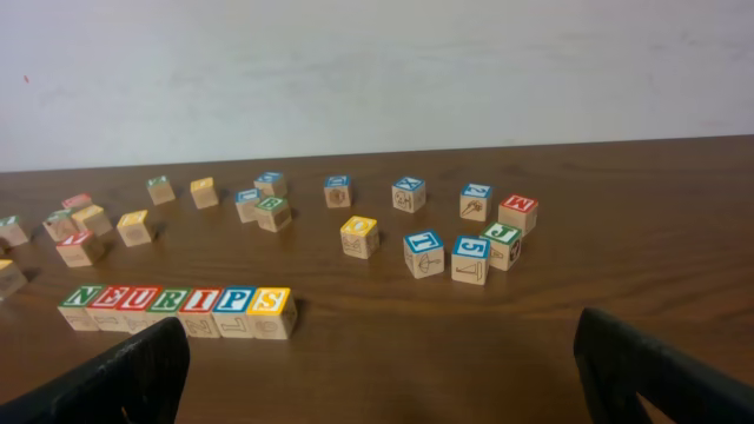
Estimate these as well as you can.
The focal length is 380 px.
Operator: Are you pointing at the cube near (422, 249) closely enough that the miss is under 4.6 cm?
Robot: No
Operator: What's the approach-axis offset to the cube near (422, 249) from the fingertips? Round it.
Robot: 0.23 m
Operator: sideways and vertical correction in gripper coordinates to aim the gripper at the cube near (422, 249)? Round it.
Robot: 0.04 m right and 0.11 m down
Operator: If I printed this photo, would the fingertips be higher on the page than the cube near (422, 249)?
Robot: No
